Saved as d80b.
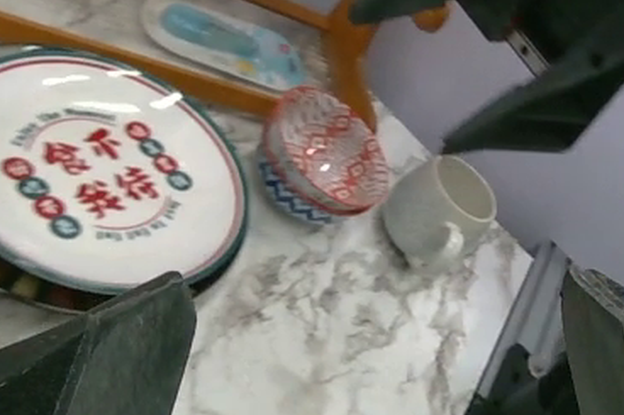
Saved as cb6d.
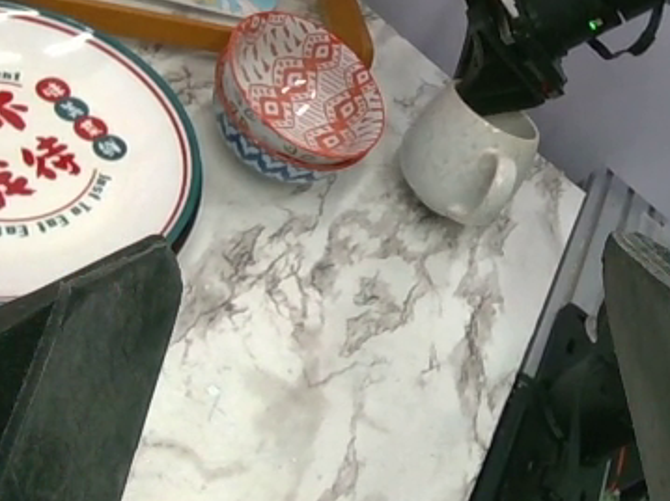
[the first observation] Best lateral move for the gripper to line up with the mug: right.
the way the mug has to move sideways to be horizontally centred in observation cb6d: left.
